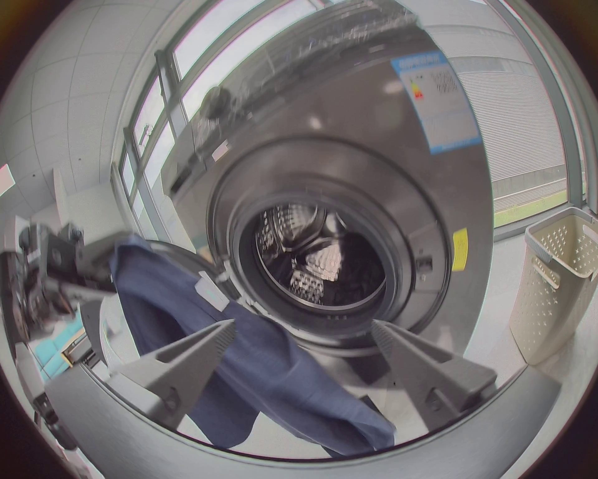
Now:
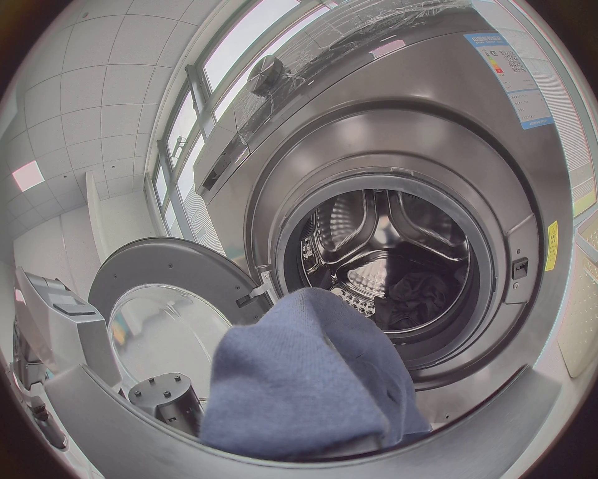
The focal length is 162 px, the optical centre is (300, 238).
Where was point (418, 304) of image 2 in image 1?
[359, 285]
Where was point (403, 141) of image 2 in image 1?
[315, 167]
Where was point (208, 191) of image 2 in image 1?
[174, 194]
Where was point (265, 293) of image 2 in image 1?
[229, 279]
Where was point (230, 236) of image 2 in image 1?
[195, 231]
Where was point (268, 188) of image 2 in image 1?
[223, 197]
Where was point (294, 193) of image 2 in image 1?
[242, 202]
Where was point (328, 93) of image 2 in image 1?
[261, 125]
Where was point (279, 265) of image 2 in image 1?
[236, 256]
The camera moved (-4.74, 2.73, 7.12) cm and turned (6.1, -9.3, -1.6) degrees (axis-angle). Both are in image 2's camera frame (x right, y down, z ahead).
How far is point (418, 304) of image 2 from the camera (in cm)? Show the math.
In image 1: (359, 285)
Lens distortion: too large to triangulate
Depth ~ 27.7 cm
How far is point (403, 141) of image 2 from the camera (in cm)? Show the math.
In image 1: (315, 167)
Lens distortion: too large to triangulate
Depth ~ 12.9 cm
